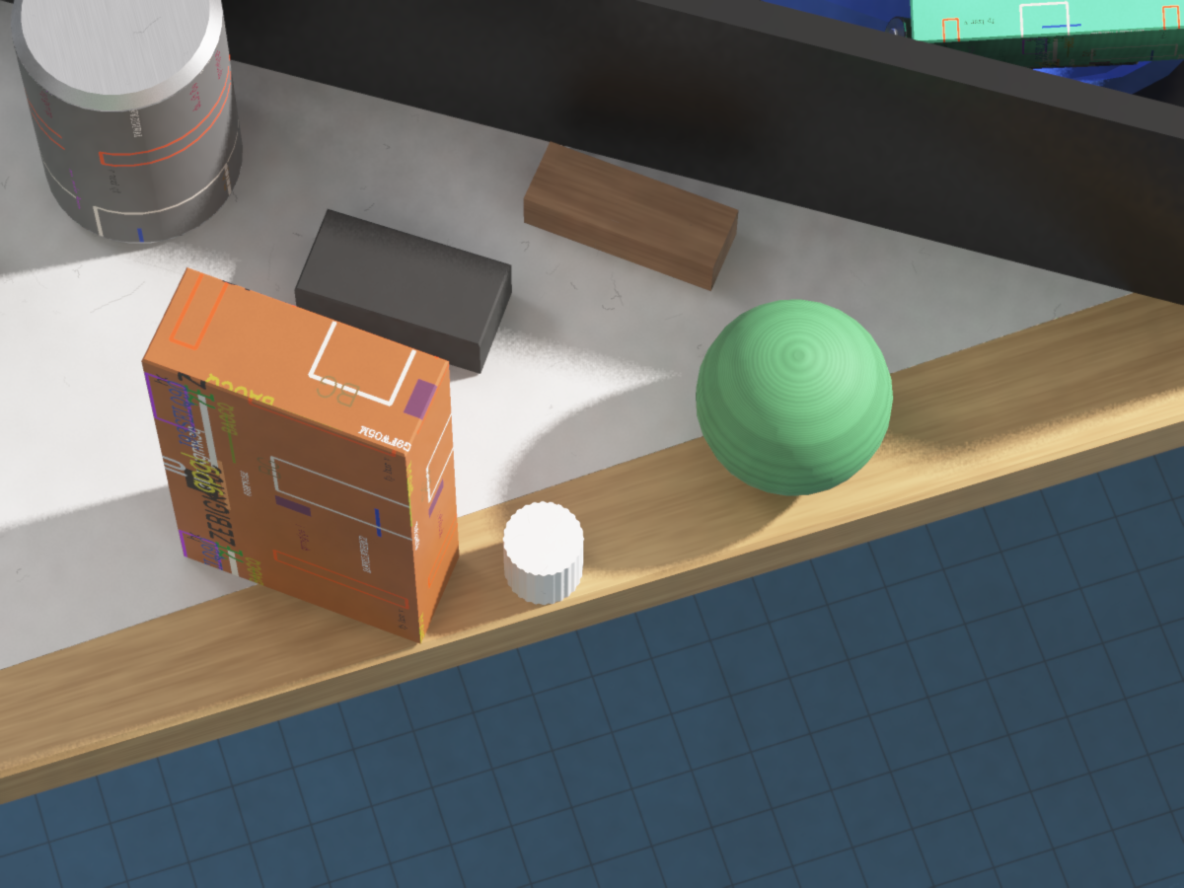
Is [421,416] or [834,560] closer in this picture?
[421,416]

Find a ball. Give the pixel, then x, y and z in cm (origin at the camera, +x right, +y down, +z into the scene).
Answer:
(793,397), at (7.0, -1.6, 139.7)

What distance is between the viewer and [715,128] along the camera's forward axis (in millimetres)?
1467

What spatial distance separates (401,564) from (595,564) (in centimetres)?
10.2

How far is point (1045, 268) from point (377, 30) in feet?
0.859

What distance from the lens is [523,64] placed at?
4.803ft

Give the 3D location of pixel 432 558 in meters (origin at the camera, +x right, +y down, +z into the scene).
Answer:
(-0.055, 0.040, 1.391)

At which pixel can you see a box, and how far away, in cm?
(406,289), 145.9 cm

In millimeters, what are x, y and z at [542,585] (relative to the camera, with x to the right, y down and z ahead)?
(-18, 50, 1420)

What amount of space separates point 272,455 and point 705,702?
0.927 metres

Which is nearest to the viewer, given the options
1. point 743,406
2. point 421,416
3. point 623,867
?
point 421,416

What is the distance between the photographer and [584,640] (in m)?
2.237

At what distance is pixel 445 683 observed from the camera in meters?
2.226

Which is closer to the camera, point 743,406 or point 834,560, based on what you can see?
point 743,406

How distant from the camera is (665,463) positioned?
146.0cm

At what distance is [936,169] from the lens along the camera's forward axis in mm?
1447

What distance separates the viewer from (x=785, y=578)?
7.392 feet

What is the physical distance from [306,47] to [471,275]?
0.113 meters

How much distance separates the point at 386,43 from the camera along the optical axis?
1479 millimetres
